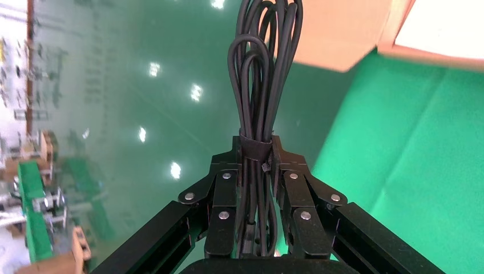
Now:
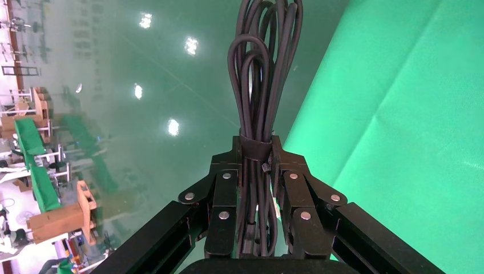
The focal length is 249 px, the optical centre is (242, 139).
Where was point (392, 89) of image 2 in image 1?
[398, 164]
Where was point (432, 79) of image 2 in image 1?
[436, 157]
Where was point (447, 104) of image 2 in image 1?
[454, 182]
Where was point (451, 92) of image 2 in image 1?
[455, 170]
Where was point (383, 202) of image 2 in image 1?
out of view
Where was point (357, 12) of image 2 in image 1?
[358, 92]
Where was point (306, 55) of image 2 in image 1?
[312, 126]
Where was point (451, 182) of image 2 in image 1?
[470, 261]
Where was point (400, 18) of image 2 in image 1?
[399, 101]
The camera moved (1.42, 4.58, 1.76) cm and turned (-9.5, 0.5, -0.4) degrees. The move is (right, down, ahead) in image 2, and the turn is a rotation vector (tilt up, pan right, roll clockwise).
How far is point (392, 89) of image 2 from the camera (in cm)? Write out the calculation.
In image 1: (398, 164)
Lens distortion: small
Without the rotation = (398, 164) rotated by (9.5, -0.5, 0.4) degrees = (394, 124)
Parallax in y = 124 - 89 = 35 px
Pixels from centre = 124 - 139 = -15 px
Depth = (focal length * move down - pixels from centre * move ahead) / parallax = (249 * 4.58 - (-15) * 1.76) / 35 = (1140.42 - (-26.4)) / 35 = 1166.82 / 35 = 33.3 cm
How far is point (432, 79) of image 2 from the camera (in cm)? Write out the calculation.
In image 1: (436, 157)
Lens distortion: small
Without the rotation = (436, 157) rotated by (9.5, -0.5, 0.4) degrees = (433, 117)
Parallax in y = 117 - 79 = 38 px
Pixels from centre = 117 - 139 = -22 px
Depth = (focal length * move down - pixels from centre * move ahead) / parallax = (249 * 4.58 - (-22) * 1.76) / 38 = (1140.42 - (-38.72)) / 38 = 1179.14 / 38 = 31.0 cm
